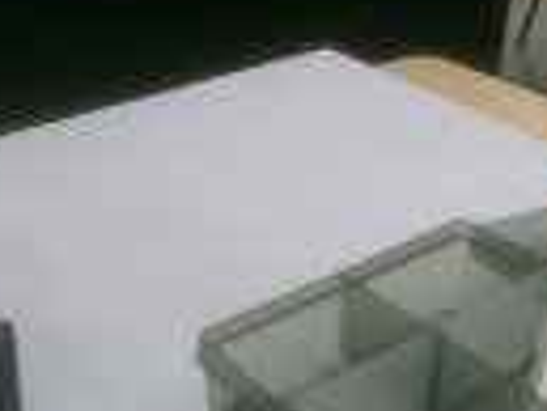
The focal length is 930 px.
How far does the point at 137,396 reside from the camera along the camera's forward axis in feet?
1.112

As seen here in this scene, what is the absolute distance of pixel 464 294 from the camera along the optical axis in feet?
1.254

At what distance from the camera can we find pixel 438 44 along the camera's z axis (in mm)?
1427

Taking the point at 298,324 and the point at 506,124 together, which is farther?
the point at 506,124

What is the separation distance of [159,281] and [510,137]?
24.3 cm

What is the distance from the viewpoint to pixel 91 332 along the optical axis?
377mm

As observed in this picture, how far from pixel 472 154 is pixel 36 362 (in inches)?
10.88

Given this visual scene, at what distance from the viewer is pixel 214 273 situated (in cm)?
41.6

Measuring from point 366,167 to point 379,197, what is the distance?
3.4cm

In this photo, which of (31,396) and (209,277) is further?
(209,277)

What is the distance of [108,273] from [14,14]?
60.4cm

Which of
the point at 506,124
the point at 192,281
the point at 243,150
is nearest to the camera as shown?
the point at 192,281

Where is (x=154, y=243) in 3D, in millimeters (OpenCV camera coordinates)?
(-57, 19, 442)

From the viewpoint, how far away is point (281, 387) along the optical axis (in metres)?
0.335

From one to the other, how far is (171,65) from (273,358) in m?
0.811

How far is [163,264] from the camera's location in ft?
1.390

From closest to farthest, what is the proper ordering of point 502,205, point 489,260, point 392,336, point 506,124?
point 392,336
point 489,260
point 502,205
point 506,124

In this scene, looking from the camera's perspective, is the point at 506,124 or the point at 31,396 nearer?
the point at 31,396

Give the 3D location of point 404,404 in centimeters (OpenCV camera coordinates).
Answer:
(4.4, 6.7, 30.4)

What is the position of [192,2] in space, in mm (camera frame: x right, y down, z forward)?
(-92, -230, 1088)

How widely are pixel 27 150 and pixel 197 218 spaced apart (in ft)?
0.435

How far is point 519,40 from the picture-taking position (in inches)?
111.71

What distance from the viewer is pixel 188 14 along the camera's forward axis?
1.091 metres
